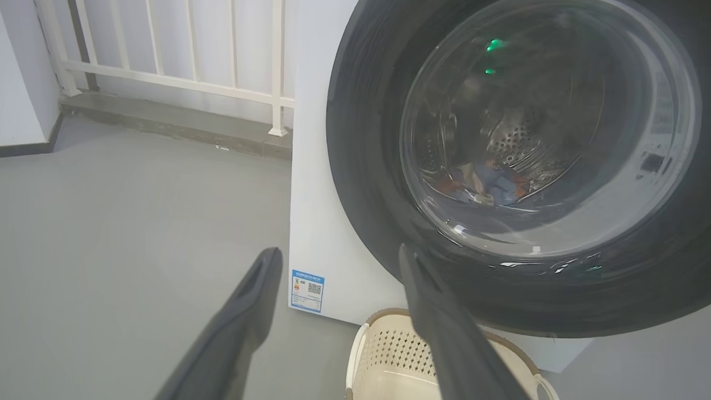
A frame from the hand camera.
From the camera, how far is pixel x=284, y=33, in millimetres? Number only.

1024

From this vantage point, how far off is pixel x=182, y=10, in millimetres? Number only.

1054

pixel x=554, y=282 further than 1000 mm from cam
Answer yes or no.

No.

Compute the norm of the vector from pixel x=113, y=67 to pixel x=151, y=33. Answer in millimetres. Number only.

286

Pixel x=113, y=67 closer than pixel x=639, y=31? Answer yes or no.

No.

what is distance between pixel x=639, y=31 and pixel x=182, y=10
Answer in millimetres. Number only.

1325

What is the depth value of pixel x=276, y=115, in millimetres? Number only.

1186

